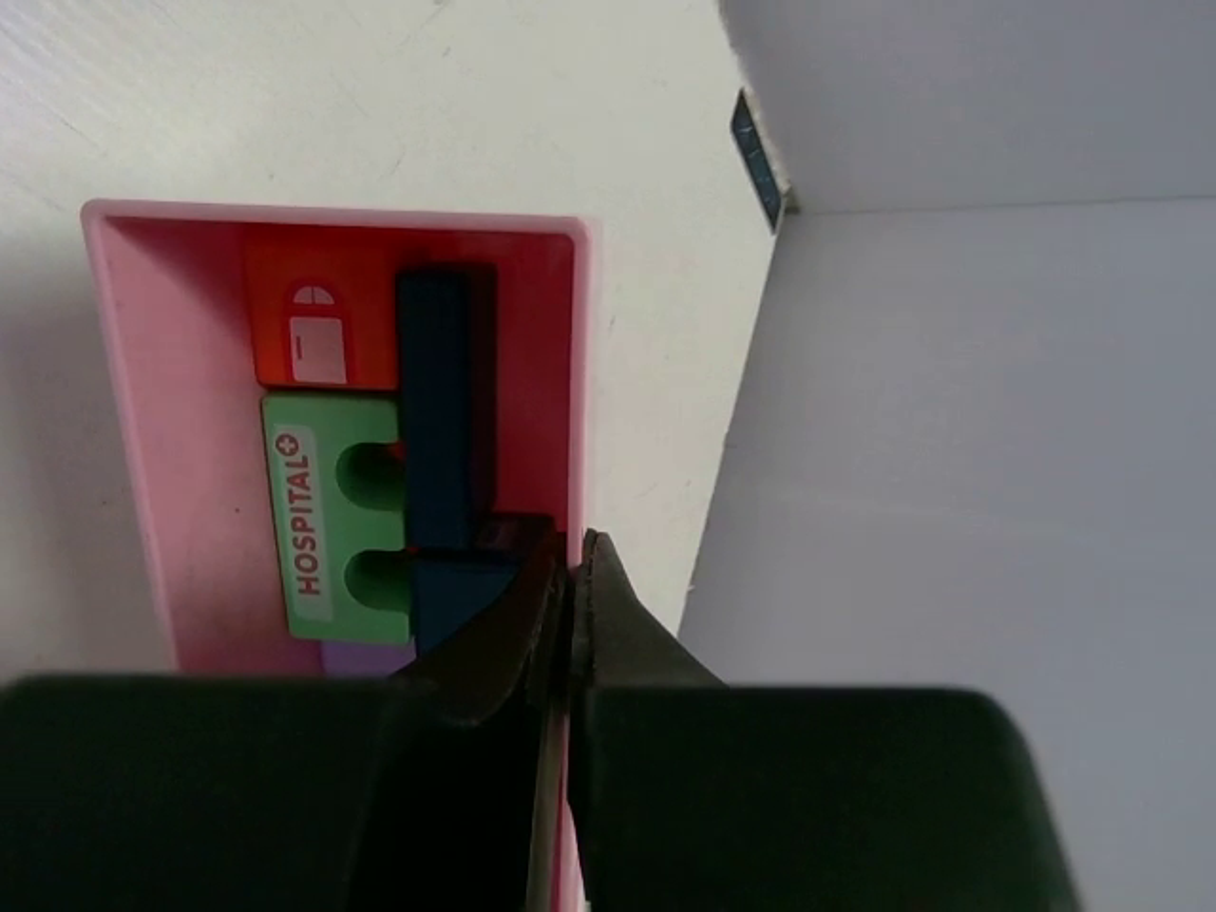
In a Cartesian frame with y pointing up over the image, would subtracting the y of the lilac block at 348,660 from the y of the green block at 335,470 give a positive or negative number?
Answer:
Positive.
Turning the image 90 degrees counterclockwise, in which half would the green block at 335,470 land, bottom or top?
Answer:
Bottom.
